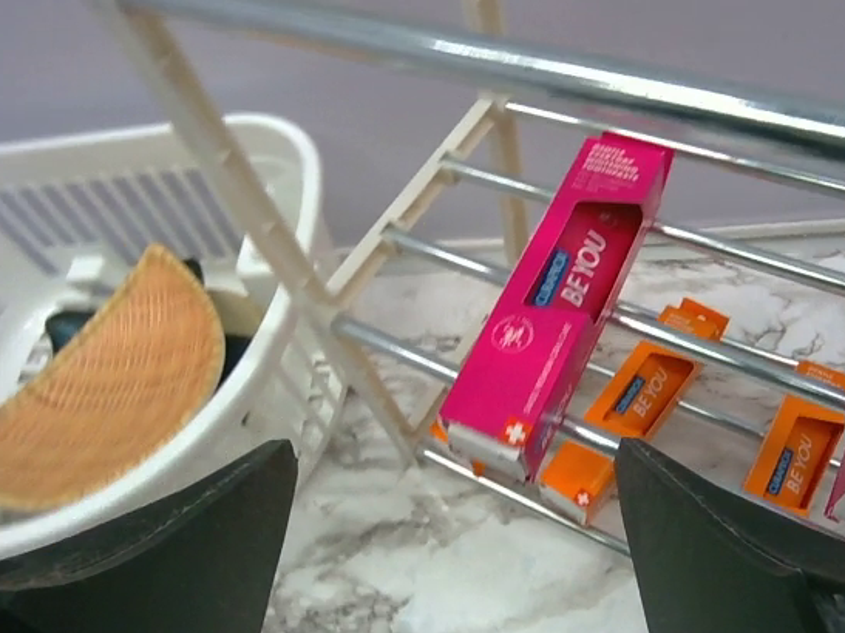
| width (the pink toothpaste box located at 501,412) | 4.3 centimeters |
| camera-to-pink toothpaste box located at 501,412 distance | 21.6 centimeters |
| camera range to the orange carton located at 804,433 | 37.0 centimeters |
